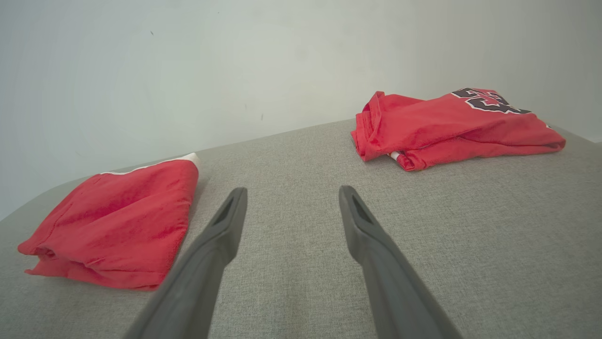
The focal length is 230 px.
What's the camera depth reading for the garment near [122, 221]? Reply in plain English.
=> I'd say 23.8 cm.
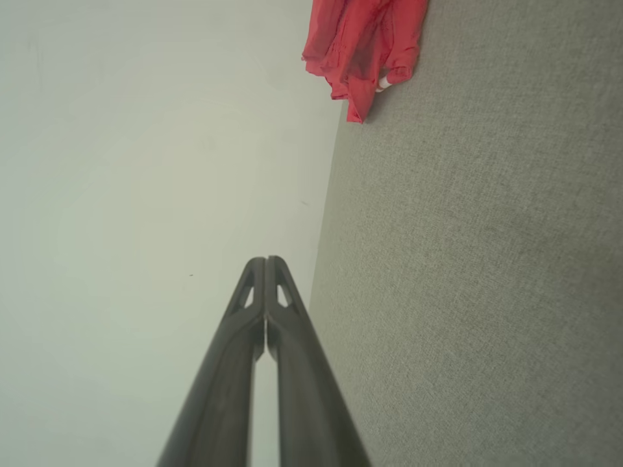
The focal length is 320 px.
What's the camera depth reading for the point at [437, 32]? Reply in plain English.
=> I'd say 26.5 cm.
